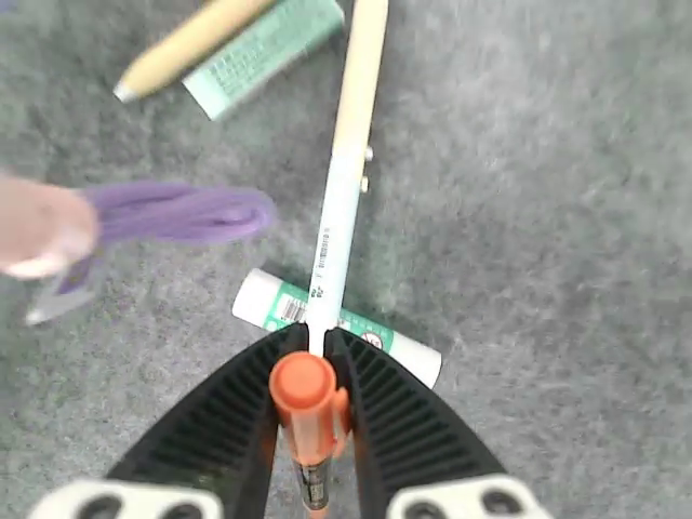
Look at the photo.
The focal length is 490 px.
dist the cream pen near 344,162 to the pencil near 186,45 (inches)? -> 2.8 inches
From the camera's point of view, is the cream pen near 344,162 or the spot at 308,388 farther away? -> the cream pen near 344,162
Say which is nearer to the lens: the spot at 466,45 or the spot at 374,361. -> the spot at 374,361
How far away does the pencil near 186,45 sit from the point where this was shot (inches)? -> 6.9 inches
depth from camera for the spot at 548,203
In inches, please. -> 7.6 inches
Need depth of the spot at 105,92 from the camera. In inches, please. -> 7.3 inches
